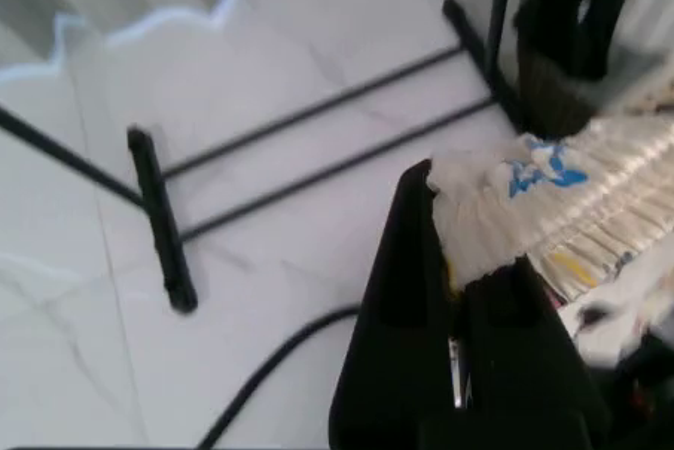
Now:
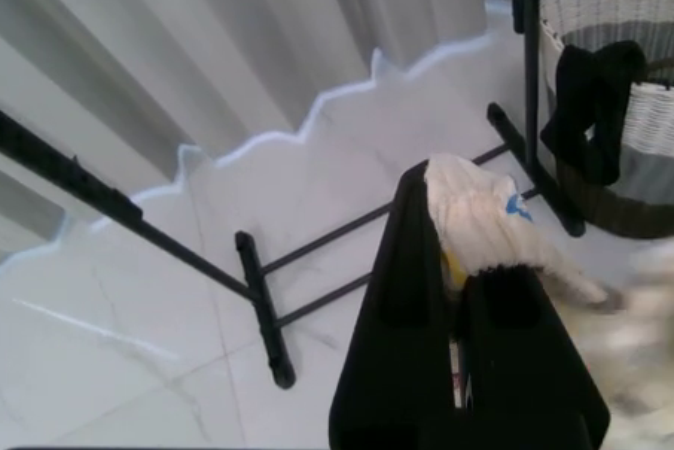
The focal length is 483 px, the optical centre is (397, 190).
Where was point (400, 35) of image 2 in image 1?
out of view
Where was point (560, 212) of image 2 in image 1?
[516, 123]
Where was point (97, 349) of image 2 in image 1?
out of view
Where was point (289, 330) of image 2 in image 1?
[192, 247]
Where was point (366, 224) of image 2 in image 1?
[289, 128]
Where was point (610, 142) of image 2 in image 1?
[605, 25]
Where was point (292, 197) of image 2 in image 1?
[202, 90]
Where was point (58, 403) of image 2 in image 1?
out of view
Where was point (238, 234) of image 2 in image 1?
[132, 130]
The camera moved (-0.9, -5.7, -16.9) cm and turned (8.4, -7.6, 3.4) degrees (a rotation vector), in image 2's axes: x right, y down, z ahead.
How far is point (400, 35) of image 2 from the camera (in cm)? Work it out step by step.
Match in image 1: out of view, so can't triangulate
Depth ≈ 133.3 cm
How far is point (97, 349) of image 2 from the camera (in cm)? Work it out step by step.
Match in image 1: out of view, so can't triangulate
Depth ≈ 116.3 cm
